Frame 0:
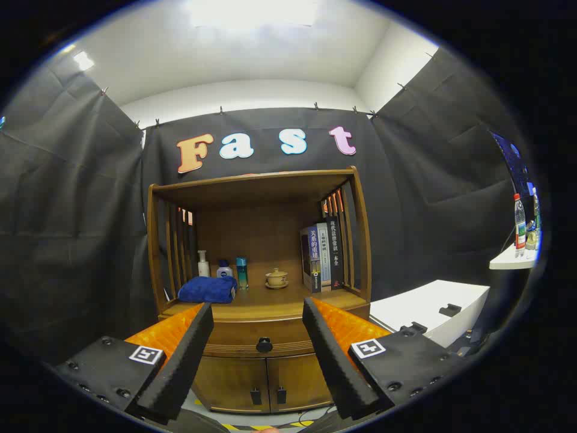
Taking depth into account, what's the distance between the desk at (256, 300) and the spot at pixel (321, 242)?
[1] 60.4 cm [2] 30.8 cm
[2]

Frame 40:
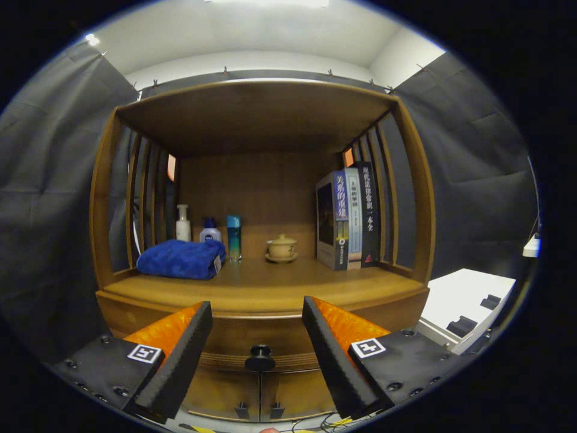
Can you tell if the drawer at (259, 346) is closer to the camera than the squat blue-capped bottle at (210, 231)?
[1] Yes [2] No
[1]

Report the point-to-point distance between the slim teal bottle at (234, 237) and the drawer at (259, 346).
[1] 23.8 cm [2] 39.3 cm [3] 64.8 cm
[2]

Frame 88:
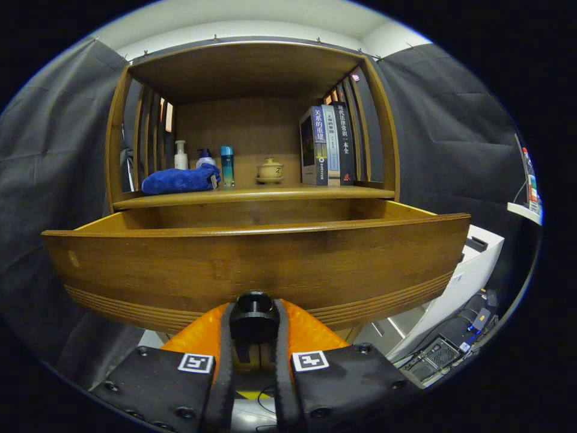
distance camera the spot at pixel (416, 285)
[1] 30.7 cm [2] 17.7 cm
[2]

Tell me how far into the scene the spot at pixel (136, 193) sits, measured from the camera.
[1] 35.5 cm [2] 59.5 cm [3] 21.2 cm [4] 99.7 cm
[1]

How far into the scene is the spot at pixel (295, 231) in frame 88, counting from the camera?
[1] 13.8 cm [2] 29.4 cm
[1]

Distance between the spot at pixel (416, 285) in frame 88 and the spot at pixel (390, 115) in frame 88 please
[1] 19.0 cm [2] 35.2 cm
[2]

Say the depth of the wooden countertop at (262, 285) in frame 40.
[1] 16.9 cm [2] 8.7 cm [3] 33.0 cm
[3]

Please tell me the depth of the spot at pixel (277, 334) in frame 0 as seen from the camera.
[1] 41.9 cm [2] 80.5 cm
[1]

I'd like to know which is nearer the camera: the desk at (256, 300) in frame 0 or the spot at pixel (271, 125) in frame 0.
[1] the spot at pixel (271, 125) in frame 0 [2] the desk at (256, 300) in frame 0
[2]

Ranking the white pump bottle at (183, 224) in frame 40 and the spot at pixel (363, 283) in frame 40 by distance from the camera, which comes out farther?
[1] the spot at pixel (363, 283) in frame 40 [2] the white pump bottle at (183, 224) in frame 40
[2]

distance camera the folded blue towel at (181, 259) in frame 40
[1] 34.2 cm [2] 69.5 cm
[1]

